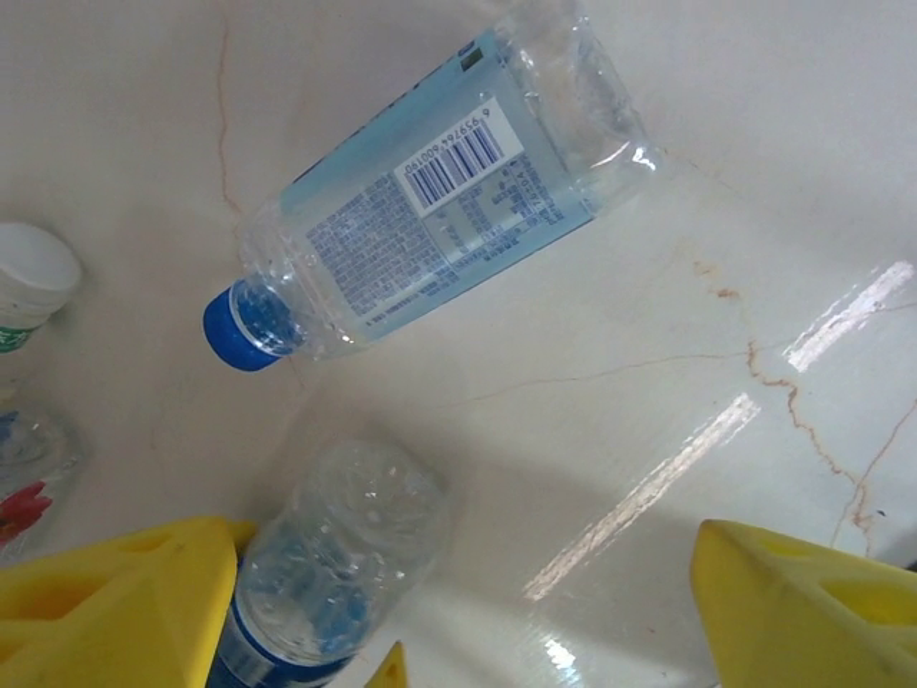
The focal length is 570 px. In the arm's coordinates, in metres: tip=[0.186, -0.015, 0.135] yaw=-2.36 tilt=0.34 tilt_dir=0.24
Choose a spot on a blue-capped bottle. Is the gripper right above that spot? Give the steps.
Blue-capped bottle: at (505, 151)
Spot straight below the gripper: (560, 343)
Gap right in the picture: about -0.009 m
Gap up in the picture: about 0.064 m
Picture right, in the arm's axes = (cos(yaw), sin(yaw)) = (cos(-2.36), sin(-2.36)) = (-0.710, -0.704)
Picture up, in the arm's axes = (-sin(yaw), cos(yaw)) = (0.704, -0.710)
Move = gap right * picture right + gap up * picture up = -0.009 * (-0.710, -0.704) + 0.064 * (0.704, -0.710) = (0.051, -0.039) m
New position = tip + move = (0.186, -0.015) + (0.051, -0.039) = (0.237, -0.054) m
Length of the move = sqrt(0.051^2 + (-0.039)^2) = 0.064 m
Lined up (within 0.02 m)? 0.064 >= 0.02, so no
